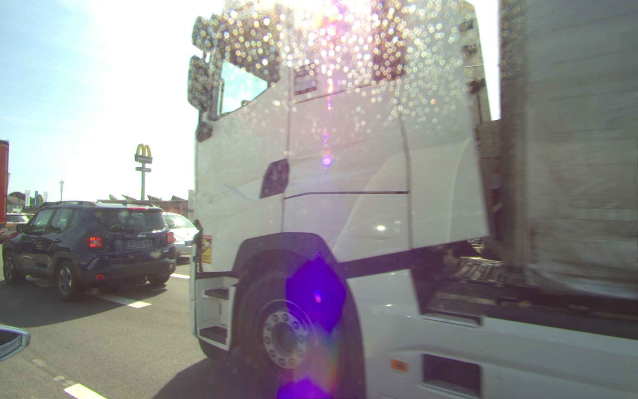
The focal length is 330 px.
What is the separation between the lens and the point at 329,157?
2337 millimetres

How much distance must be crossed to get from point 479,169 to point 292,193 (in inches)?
50.6

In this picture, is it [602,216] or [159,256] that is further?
[159,256]

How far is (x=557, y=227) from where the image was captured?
5.23 feet

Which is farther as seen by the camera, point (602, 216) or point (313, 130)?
point (313, 130)

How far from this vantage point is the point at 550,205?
1.61m

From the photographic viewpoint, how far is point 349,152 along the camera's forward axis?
2.23 meters

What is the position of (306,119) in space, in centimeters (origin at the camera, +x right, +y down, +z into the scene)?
(-10, -61, 243)

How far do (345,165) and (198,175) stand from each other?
1545 mm

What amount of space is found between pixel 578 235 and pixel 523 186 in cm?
32

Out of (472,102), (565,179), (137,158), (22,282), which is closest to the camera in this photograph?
(565,179)

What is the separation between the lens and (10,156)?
11903mm

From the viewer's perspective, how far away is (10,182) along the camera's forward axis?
1174 centimetres

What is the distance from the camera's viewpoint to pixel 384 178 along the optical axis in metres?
2.11

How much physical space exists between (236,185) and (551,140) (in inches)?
87.3

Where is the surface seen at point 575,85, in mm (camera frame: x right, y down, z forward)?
(1222, -549, 1561)

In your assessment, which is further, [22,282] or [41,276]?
[22,282]

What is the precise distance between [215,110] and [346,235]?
68.3 inches

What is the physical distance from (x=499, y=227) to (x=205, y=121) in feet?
7.93

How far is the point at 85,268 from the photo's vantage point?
520 cm

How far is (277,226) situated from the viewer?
253cm

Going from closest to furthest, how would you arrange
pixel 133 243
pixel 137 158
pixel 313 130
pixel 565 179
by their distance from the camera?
pixel 565 179
pixel 313 130
pixel 133 243
pixel 137 158

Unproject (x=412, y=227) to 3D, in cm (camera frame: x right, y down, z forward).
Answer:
(58, 13, 203)
